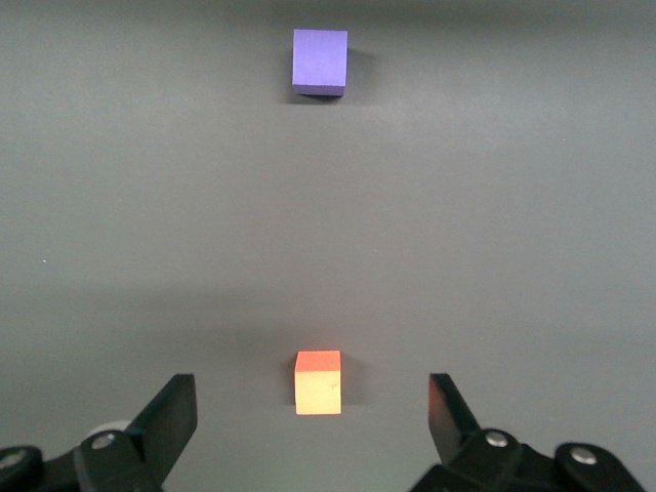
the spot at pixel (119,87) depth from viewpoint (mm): 512
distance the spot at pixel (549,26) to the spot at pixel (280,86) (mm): 352
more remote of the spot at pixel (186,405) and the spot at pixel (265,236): spot at pixel (265,236)
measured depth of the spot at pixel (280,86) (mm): 512
